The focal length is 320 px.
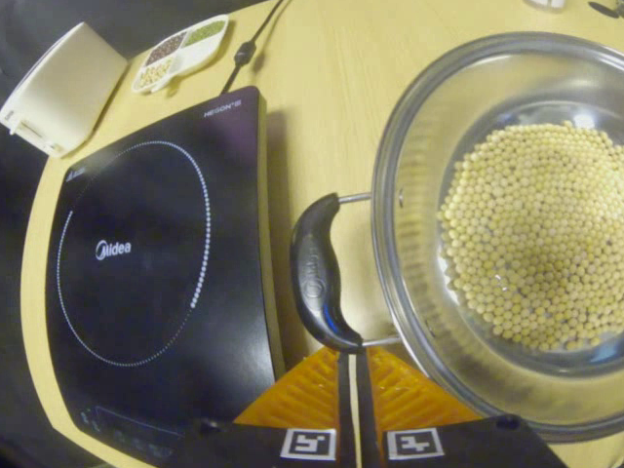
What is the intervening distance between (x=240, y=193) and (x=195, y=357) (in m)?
0.12

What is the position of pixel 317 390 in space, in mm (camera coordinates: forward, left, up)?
(100, 0, -64)

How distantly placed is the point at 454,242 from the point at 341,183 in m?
0.10

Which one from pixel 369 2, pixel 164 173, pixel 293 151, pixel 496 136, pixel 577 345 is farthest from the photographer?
pixel 369 2

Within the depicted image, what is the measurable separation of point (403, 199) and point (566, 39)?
196mm

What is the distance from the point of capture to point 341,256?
0.21m

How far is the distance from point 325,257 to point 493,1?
439mm

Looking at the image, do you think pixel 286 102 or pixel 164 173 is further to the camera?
pixel 286 102

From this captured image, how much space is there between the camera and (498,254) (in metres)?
0.18

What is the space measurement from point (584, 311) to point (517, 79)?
0.20m

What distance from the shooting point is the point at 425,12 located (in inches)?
10.60

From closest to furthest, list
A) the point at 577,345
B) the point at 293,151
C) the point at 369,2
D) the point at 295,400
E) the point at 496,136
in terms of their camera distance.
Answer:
1. the point at 295,400
2. the point at 577,345
3. the point at 496,136
4. the point at 293,151
5. the point at 369,2

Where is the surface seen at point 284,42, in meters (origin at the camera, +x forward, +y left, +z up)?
(0.316, 0.042, 0.264)

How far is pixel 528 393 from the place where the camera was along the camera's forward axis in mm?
130

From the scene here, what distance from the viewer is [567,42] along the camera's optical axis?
12.5 centimetres

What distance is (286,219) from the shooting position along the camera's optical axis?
0.24m

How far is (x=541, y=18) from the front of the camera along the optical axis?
0.22 meters

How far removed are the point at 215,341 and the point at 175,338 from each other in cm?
3.1

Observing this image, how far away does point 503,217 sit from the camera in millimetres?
181

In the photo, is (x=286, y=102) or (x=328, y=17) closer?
(x=286, y=102)

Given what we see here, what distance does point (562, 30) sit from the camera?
0.20 meters

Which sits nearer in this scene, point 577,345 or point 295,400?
point 295,400

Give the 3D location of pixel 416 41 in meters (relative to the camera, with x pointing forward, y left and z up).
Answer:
(0.256, -0.105, 0.230)
